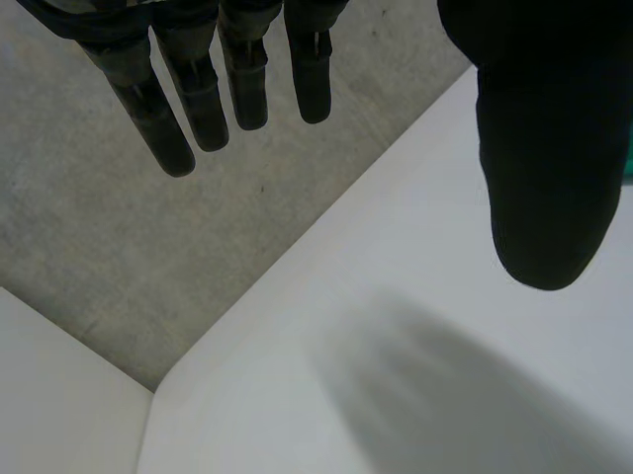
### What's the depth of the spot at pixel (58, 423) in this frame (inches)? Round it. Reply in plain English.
The distance from the camera to the spot at pixel (58, 423) comes out to 17 inches.

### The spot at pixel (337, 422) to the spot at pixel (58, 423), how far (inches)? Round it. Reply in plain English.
The distance from the spot at pixel (337, 422) to the spot at pixel (58, 423) is 14 inches.

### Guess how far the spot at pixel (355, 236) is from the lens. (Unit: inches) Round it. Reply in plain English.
The distance from the camera to the spot at pixel (355, 236) is 19 inches.

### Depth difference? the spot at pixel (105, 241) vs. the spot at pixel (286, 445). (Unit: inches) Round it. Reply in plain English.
Depth-wise, the spot at pixel (105, 241) exceeds the spot at pixel (286, 445) by 11 inches.

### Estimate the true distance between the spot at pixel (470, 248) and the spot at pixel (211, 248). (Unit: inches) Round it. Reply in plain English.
Measured in 3D, the distance from the spot at pixel (470, 248) to the spot at pixel (211, 248) is 16 inches.

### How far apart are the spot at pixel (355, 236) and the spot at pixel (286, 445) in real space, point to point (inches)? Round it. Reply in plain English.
As the crow flies, the spot at pixel (355, 236) to the spot at pixel (286, 445) is 10 inches.

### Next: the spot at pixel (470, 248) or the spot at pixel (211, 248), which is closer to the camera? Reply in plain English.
Checking the spot at pixel (470, 248) against the spot at pixel (211, 248), the one with less depth is the spot at pixel (470, 248).

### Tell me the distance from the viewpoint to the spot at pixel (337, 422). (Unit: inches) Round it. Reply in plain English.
The image puts the spot at pixel (337, 422) at a depth of 11 inches.

